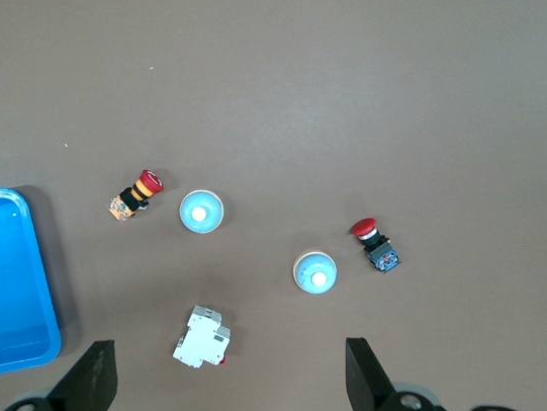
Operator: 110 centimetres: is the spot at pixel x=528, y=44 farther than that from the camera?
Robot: no
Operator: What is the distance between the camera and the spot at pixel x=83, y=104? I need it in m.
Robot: 0.549 metres
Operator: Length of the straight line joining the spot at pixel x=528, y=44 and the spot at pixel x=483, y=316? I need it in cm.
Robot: 41.5 centimetres
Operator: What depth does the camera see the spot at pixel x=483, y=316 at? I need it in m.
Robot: 0.627 metres
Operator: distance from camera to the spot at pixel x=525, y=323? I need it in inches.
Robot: 24.9 inches
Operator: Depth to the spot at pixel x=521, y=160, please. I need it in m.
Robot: 0.603 metres
